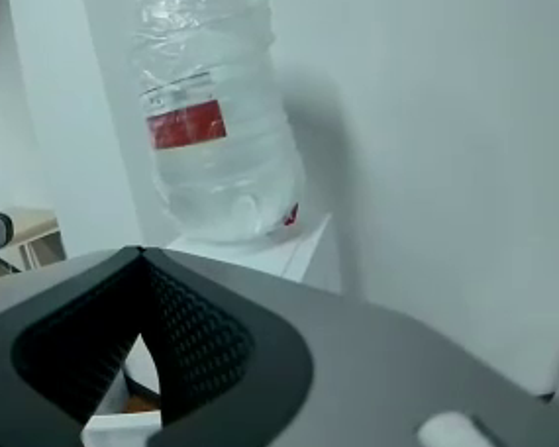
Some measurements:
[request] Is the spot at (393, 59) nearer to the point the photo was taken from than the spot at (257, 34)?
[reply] No
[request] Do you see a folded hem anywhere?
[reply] No
